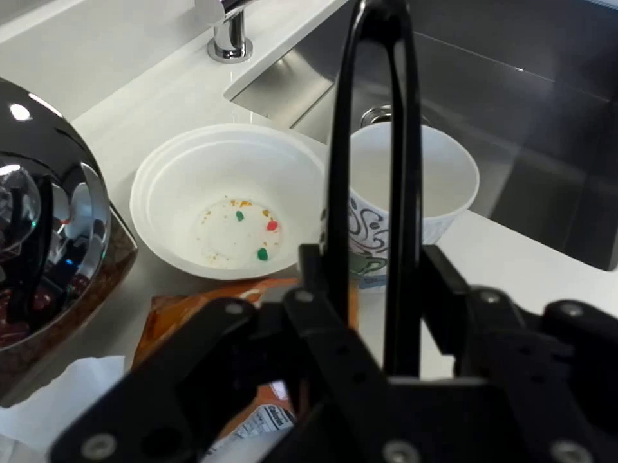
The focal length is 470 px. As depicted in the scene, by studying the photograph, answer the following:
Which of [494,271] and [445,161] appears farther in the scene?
[494,271]

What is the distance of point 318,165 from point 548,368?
0.301 m

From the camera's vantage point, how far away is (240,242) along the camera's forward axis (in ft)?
1.295

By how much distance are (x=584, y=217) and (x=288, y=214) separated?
432mm

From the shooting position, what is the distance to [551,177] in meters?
0.737

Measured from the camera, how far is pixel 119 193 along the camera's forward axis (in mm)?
416

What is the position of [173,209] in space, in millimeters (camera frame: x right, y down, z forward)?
(-113, -18, 388)

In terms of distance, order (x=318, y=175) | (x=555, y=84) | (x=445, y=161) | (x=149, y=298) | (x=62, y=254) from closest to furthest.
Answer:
(x=62, y=254), (x=445, y=161), (x=149, y=298), (x=318, y=175), (x=555, y=84)

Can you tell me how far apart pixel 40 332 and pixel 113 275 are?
5.6 centimetres

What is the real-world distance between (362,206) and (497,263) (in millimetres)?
182

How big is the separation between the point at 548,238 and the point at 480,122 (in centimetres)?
25.2

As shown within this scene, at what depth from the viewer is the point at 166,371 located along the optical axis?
94mm

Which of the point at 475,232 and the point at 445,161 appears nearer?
the point at 445,161

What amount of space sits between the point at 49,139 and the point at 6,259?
62 mm

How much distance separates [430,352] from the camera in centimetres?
35.4

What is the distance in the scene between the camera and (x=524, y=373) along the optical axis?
0.306ft

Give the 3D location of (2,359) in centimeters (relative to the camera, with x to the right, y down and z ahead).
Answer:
(-15.5, 6.5, 23.1)

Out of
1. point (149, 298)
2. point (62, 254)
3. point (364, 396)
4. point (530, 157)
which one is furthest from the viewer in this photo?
point (530, 157)

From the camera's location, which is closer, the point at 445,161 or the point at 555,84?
the point at 445,161

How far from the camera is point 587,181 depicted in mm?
723

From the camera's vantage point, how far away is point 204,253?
38.4 cm

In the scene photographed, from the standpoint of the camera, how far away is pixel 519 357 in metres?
0.098

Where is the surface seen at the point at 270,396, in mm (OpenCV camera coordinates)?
(-23, 100, 285)
